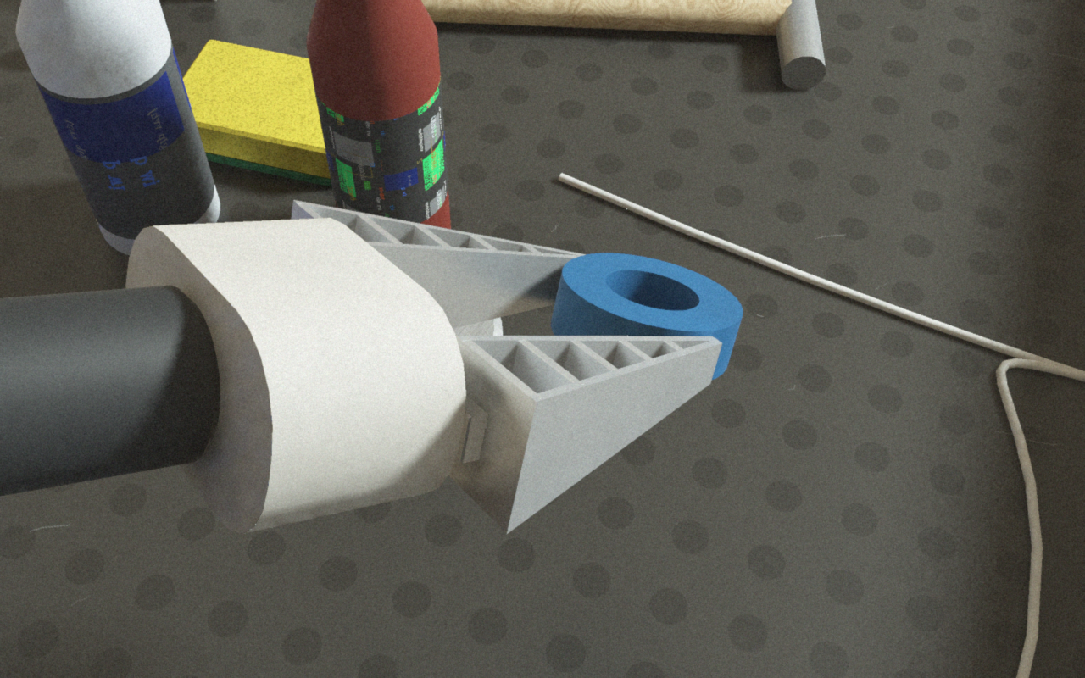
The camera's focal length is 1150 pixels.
1. What's the distance to the sponge @ 258,111 from the camera position?
[A] 24 centimeters
[B] 40 centimeters
[C] 65 centimeters
[C] 65 centimeters
2. Taking depth into account, what's the distance between the spot at 153,176 and the sponge @ 258,111?
[A] 5 centimeters
[B] 9 centimeters
[B] 9 centimeters
3. Let me know the depth of the spot at 47,96.
[A] 54 centimeters
[B] 105 centimeters
[A] 54 centimeters
4. Find the depth of the spot at 75,130.
[A] 55 centimeters
[B] 130 centimeters
[C] 85 centimeters
[D] 200 centimeters
[A] 55 centimeters
5. Which lies at a shorter distance from the camera: the spot at 153,176 or the spot at 37,445?
[A] the spot at 37,445
[B] the spot at 153,176
[A] the spot at 37,445
6. Give me the depth of the spot at 602,19.
[A] 39 centimeters
[B] 73 centimeters
[C] 21 centimeters
[B] 73 centimeters
7. what's the real distance the spot at 37,445 to the spot at 1059,365
[A] 51 centimeters
[B] 30 centimeters
[A] 51 centimeters
